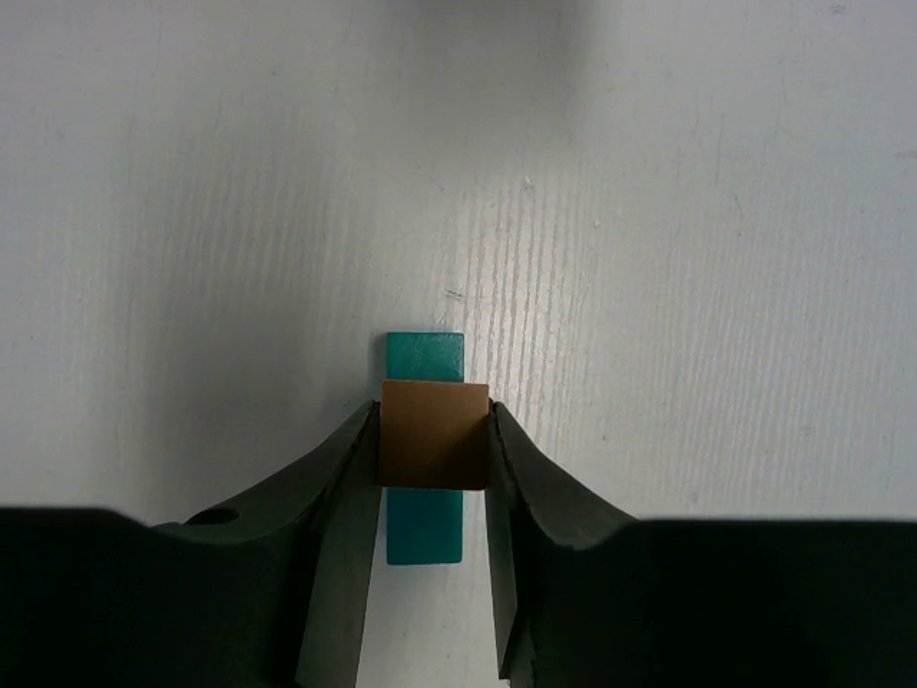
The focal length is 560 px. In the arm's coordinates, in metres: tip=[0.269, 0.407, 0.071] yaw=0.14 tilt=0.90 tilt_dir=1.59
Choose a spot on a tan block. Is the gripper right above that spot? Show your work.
Tan block: at (434, 422)
Where the gripper would land: (435, 414)
Error right in the image ~ -0.002 m
Error up in the image ~ 0.000 m
Image right, in the arm's axes = (cos(yaw), sin(yaw)) = (cos(0.14), sin(0.14)) = (0.990, 0.140)
Image up, in the arm's axes = (-sin(yaw), cos(yaw)) = (-0.140, 0.990)
Move = error right * image right + error up * image up = -0.002 * (0.990, 0.140) + 0.000 * (-0.140, 0.990) = (-0.002, 0.000) m
Goal = tip + move = (0.269, 0.407) + (-0.002, 0.000) = (0.267, 0.407) m
Distance to move = sqrt((-0.002)**2 + 0.000**2) = 0.002 m
Lined up (within 0.02 m)? 0.002 < 0.02, so yes
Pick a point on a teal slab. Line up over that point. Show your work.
Teal slab: at (424, 516)
Where the gripper would land: (435, 414)
Error right in the image ~ 0.001 m
Error up in the image ~ -0.036 m
Image right, in the arm's axes = (cos(yaw), sin(yaw)) = (cos(0.14), sin(0.14)) = (0.990, 0.140)
Image up, in the arm's axes = (-sin(yaw), cos(yaw)) = (-0.140, 0.990)
Move = error right * image right + error up * image up = 0.001 * (0.990, 0.140) + (-0.036) * (-0.140, 0.990) = (0.006, -0.035) m
Goal = tip + move = (0.269, 0.407) + (0.006, -0.035) = (0.275, 0.372) m
Distance to move = sqrt(0.006**2 + (-0.035)**2) = 0.036 m
Lined up before moving (within 0.02 m)? 0.036 >= 0.02, so no
